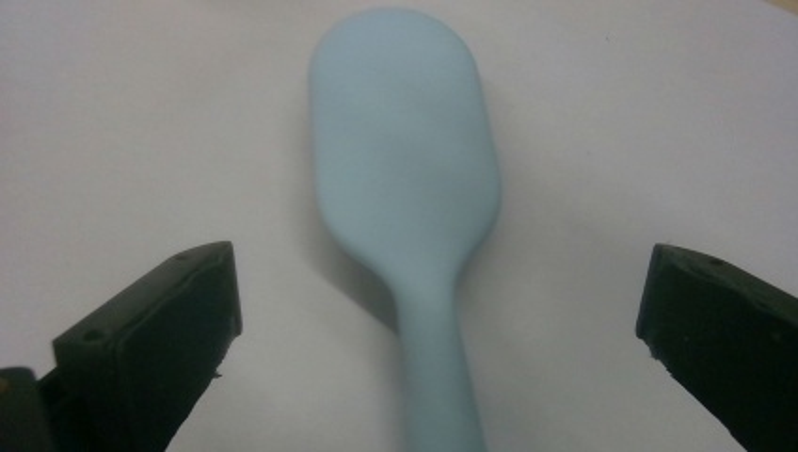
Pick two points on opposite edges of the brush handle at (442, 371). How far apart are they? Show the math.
Real size ≈ 2.3 cm
Edges: (408, 374), (468, 369)
Apparent size = √((468 − 408)² + (374 − 369)²) = 60 px
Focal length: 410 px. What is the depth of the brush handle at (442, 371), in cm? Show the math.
Distance = focal length × real size ÷ apparent size = 410 × 2.3 ÷ 60 = 15.7 cm
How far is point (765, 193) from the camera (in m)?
0.207
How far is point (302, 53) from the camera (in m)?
0.229
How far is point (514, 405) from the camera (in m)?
0.157
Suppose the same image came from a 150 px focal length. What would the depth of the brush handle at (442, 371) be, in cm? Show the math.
Distance = focal length × real size ÷ apparent size = 150 × 2.3 ÷ 60 = 5.8 cm
